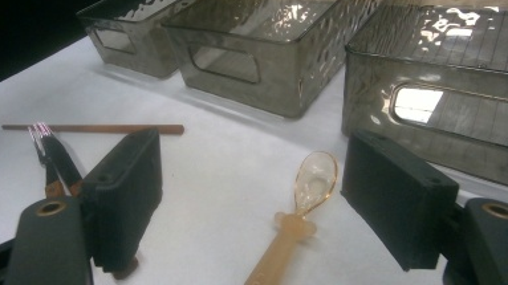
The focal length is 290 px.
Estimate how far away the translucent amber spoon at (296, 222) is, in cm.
19.6
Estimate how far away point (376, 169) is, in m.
0.08
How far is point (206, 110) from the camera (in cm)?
29.8
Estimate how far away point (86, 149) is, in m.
0.29
